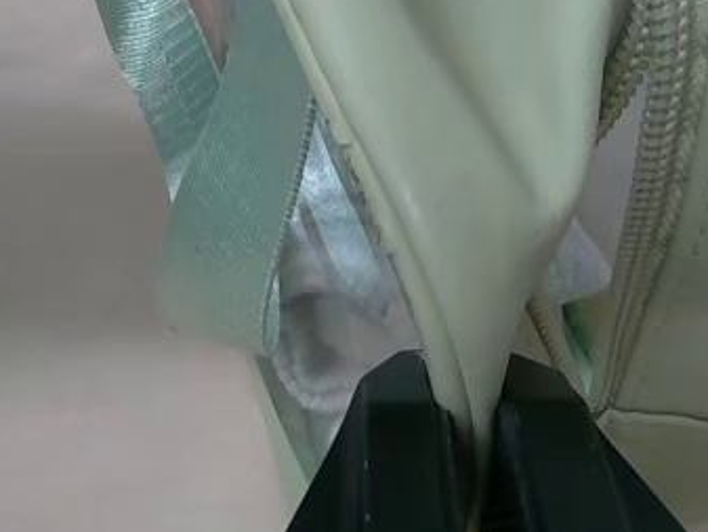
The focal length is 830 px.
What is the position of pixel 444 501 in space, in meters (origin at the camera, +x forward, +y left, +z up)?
(0.065, -0.007, -0.019)

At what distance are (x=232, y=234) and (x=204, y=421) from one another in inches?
3.61

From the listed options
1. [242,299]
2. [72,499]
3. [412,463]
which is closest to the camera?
[412,463]

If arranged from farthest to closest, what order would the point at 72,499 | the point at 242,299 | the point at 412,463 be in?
the point at 72,499 → the point at 242,299 → the point at 412,463

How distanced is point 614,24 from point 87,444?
17.3 cm

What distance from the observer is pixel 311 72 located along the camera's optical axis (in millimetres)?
81

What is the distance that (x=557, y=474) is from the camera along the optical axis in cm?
6.7

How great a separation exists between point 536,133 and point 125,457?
0.524 feet

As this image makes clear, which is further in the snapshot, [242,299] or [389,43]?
[242,299]

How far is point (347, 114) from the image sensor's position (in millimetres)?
78

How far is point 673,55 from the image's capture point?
0.08 m

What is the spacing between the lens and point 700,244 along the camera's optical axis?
0.09 metres

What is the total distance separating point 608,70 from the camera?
8.3cm

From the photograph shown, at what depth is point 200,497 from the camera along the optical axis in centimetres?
20.1

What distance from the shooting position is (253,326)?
0.15 meters

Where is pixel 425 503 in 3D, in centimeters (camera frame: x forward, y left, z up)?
(6.5, -0.6, -1.9)

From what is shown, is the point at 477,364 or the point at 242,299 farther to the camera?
the point at 242,299

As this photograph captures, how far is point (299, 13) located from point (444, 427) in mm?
42

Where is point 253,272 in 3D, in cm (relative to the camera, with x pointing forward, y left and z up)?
(13.7, 1.6, -0.1)

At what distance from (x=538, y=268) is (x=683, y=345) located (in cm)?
3.2

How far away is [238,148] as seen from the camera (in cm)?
12.4

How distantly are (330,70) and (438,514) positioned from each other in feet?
0.14

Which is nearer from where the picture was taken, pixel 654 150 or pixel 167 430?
pixel 654 150
